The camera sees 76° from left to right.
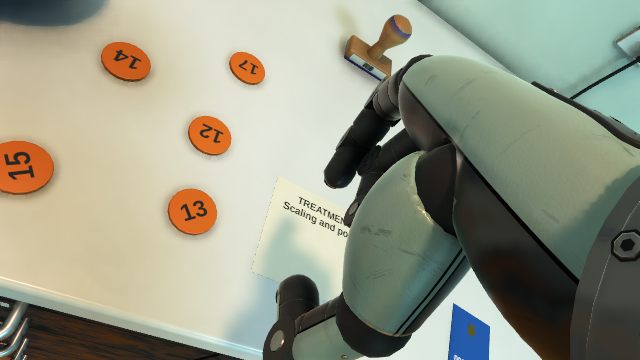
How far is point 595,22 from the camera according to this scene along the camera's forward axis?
0.646 metres

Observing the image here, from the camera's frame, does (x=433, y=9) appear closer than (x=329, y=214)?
No

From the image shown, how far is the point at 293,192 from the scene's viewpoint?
363 millimetres

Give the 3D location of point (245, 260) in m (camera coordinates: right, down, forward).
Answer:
(-0.057, 0.061, 0.313)

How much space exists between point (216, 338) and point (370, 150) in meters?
0.177

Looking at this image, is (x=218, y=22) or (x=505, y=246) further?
(x=218, y=22)

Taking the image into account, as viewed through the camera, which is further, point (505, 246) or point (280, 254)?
point (280, 254)

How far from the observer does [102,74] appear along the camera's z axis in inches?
12.28

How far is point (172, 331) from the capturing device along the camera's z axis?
267mm

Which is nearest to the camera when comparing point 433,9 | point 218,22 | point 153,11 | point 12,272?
point 12,272

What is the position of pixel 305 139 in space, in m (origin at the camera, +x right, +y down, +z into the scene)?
(-0.014, -0.039, 0.398)

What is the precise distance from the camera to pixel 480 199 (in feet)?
0.242

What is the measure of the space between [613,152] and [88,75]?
33.3cm

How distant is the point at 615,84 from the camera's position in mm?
735

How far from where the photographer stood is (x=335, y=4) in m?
0.522

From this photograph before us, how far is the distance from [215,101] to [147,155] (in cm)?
8.2

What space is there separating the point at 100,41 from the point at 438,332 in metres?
0.385

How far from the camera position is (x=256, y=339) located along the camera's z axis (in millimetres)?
292

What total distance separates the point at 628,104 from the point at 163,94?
828mm

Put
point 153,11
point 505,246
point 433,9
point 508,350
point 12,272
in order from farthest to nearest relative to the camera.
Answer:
point 433,9
point 508,350
point 153,11
point 12,272
point 505,246

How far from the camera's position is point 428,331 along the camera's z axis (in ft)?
1.254

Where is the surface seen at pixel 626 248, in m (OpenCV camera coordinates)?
(0.036, 0.008, 0.048)
